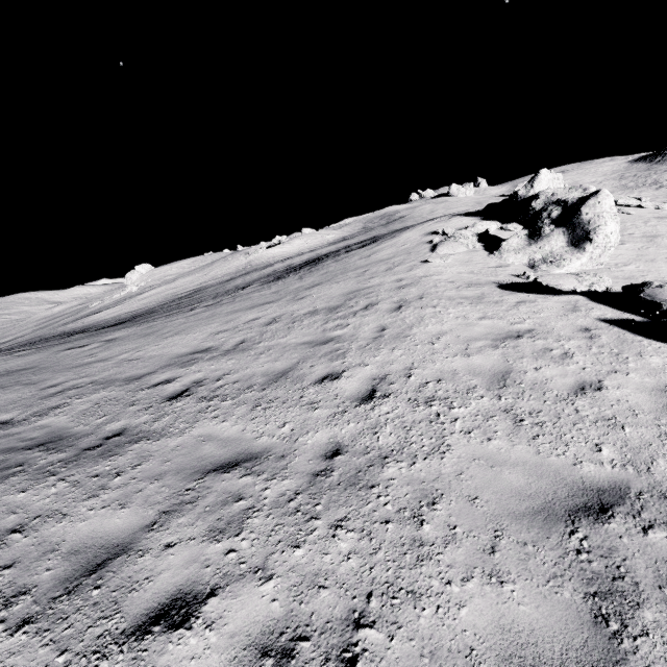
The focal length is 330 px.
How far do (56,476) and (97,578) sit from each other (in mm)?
2452

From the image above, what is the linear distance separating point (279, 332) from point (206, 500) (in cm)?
597

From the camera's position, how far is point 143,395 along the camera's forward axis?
24.1ft

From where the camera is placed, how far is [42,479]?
15.7ft

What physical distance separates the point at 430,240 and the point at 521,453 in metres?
14.2

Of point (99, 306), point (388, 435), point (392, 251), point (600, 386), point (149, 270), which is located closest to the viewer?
point (388, 435)

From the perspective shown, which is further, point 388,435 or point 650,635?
point 388,435

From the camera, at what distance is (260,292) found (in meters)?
16.7

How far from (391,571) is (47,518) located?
412cm

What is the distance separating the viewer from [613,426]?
4.20 metres

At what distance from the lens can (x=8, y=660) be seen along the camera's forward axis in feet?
8.41

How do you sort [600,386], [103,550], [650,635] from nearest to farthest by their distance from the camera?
1. [650,635]
2. [103,550]
3. [600,386]

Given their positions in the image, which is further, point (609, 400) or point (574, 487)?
point (609, 400)

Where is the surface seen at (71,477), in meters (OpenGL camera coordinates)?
(-3.74, -2.06, -4.75)

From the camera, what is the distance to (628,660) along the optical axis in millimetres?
2121

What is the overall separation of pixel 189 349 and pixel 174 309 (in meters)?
14.3

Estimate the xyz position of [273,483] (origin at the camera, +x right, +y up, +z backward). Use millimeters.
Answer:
(-737, -1839, -4102)

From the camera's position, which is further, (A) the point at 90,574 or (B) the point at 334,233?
(B) the point at 334,233

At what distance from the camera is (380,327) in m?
8.23

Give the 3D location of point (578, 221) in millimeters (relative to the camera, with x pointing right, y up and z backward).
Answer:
(8435, 3850, -11461)

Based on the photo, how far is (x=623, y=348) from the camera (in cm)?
591

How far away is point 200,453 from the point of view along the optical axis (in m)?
4.94

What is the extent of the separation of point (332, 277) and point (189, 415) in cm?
994
